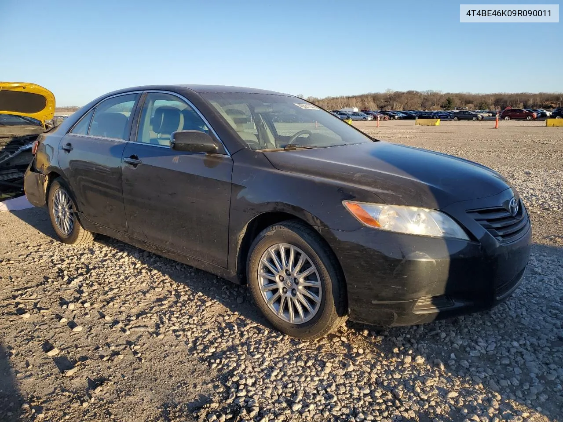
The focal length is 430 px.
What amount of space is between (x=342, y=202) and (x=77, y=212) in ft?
10.6

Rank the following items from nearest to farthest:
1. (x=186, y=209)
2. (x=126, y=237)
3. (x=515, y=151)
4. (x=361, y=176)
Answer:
(x=361, y=176) → (x=186, y=209) → (x=126, y=237) → (x=515, y=151)

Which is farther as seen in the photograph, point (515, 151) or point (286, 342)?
point (515, 151)

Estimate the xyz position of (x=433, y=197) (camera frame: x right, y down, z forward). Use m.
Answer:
(0.93, -0.08, 2.64)

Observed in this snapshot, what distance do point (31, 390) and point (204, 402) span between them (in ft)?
3.25

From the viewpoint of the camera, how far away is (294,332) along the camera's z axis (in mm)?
2936

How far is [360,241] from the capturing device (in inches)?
101

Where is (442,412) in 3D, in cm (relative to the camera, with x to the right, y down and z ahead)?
(85, 106, 227)

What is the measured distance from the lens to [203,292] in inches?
146

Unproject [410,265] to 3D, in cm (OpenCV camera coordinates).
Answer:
(74, 31, 249)

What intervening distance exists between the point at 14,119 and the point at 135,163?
5716 mm

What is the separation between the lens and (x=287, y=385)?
2.48 metres

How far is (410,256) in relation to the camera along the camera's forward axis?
249cm

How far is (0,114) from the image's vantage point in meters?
7.29

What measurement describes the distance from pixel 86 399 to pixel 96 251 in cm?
265

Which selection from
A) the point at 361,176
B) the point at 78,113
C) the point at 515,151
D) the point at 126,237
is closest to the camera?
the point at 361,176

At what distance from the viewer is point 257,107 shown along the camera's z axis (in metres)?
3.85

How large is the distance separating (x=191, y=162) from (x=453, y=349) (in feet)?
7.61

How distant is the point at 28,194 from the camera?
5.36 metres

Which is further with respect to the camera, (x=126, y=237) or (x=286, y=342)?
(x=126, y=237)

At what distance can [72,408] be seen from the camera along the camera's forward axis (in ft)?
7.48

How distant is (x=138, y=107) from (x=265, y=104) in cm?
122

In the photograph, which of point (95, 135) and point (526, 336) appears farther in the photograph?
point (95, 135)
